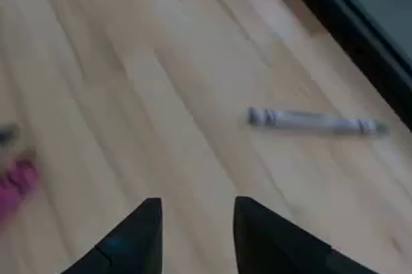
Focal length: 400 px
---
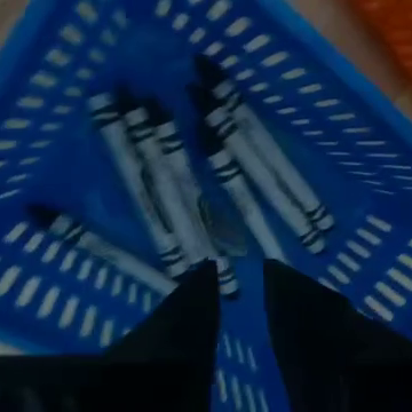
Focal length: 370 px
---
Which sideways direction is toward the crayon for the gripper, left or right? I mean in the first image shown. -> Right
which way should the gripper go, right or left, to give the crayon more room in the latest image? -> Right
